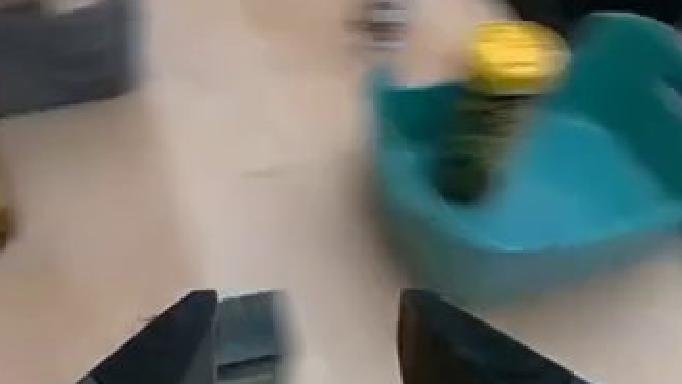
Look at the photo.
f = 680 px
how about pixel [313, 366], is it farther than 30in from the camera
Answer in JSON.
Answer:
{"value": false}
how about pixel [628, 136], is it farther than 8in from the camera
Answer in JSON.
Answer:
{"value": true}
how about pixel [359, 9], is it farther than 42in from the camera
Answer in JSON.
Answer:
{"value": false}
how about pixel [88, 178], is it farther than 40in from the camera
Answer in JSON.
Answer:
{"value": false}
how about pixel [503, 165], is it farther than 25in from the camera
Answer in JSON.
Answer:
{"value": false}
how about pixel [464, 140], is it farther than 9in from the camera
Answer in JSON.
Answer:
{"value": true}
